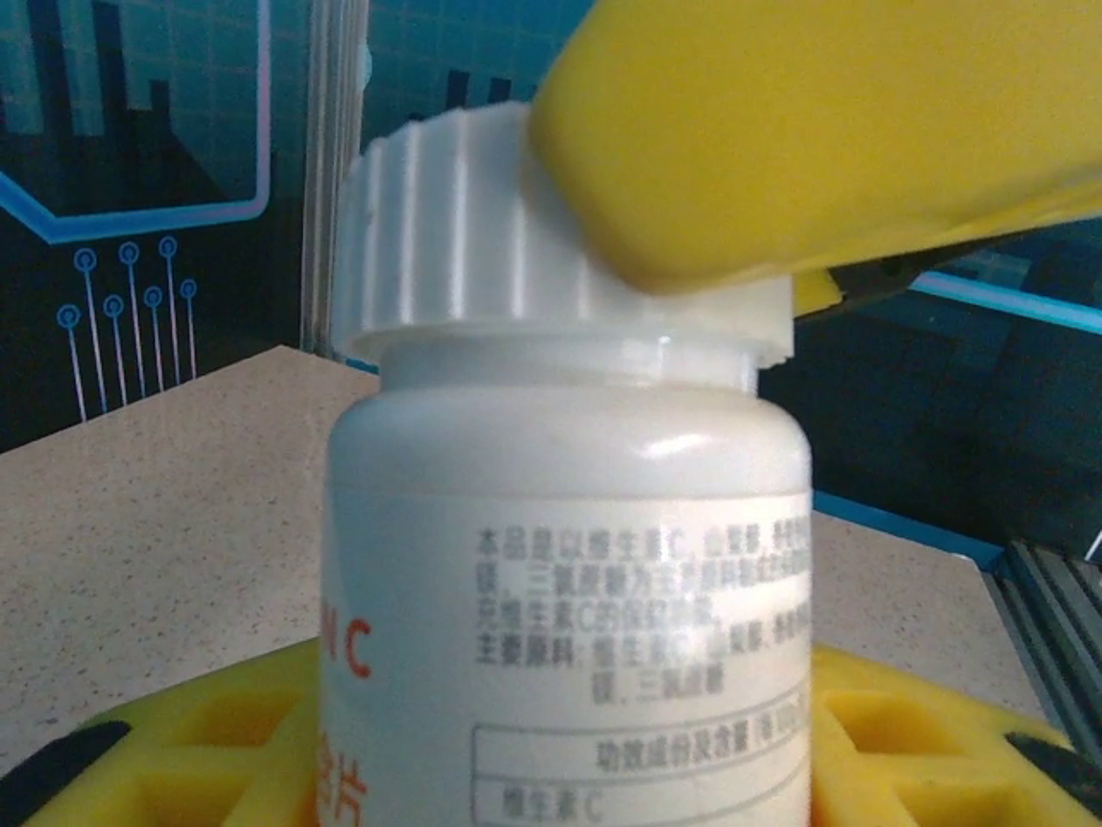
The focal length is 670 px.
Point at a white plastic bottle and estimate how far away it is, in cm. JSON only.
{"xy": [569, 564], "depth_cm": 4.9}
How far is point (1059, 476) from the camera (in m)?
0.575
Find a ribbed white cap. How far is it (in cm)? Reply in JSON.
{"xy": [460, 240], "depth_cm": 5.3}
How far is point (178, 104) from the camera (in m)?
0.520
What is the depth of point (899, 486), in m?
0.622
